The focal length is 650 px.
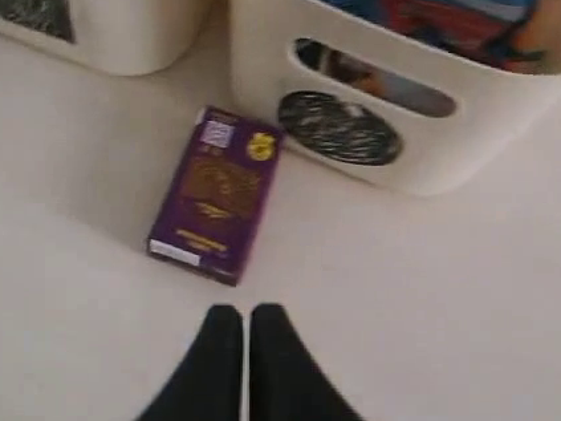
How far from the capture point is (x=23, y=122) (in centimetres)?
37.5

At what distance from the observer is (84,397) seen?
32.0 centimetres

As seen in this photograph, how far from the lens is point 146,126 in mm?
385

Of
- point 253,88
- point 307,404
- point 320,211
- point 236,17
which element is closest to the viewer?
point 307,404

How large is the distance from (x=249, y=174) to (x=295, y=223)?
1.71 inches

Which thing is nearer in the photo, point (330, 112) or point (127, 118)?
point (330, 112)

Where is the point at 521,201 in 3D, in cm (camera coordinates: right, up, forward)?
(14.4, 0.6, 39.8)

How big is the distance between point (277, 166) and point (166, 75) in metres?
0.092

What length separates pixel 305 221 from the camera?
0.374 metres

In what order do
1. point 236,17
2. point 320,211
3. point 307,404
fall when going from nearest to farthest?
point 307,404 < point 236,17 < point 320,211

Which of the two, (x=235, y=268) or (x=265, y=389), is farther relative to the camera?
(x=235, y=268)

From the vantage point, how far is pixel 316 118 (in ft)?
1.119

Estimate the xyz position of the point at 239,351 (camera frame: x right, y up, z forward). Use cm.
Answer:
(-0.6, -2.1, 9.9)

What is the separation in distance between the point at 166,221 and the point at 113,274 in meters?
0.044

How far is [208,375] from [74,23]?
0.302 meters

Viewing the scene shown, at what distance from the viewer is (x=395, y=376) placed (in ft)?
1.132

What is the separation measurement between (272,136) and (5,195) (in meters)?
0.150

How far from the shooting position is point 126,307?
1.116 feet

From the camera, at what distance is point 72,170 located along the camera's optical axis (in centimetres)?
36.7

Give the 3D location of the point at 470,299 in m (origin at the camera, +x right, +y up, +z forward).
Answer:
(0.104, -0.048, 0.368)

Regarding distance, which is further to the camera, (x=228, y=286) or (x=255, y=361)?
(x=228, y=286)

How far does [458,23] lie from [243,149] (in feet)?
0.415

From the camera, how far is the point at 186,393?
3.37 inches
